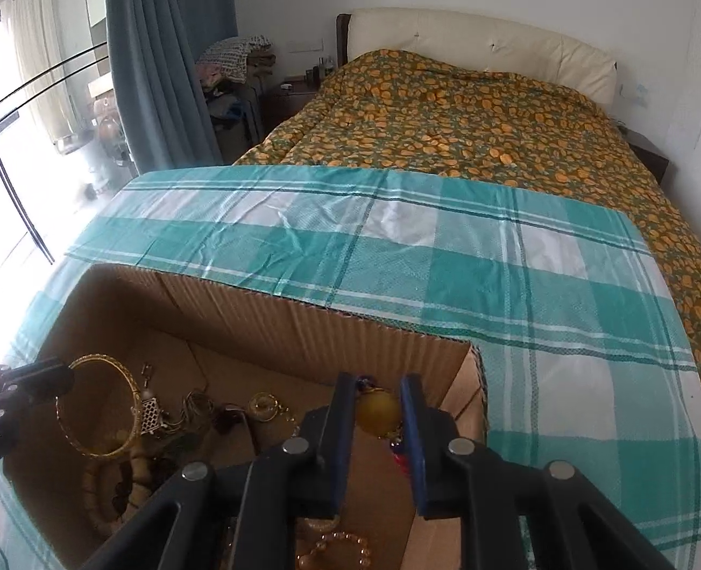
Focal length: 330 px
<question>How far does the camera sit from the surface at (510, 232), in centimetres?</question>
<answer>33.9 cm</answer>
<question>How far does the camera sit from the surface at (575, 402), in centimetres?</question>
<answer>20.1 cm</answer>
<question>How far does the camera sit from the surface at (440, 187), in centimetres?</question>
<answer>40.5 cm</answer>
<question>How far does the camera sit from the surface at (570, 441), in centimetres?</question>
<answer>18.1 cm</answer>
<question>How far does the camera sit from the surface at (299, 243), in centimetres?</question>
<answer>34.3 cm</answer>
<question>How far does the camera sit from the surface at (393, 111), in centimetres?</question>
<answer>137.9 cm</answer>
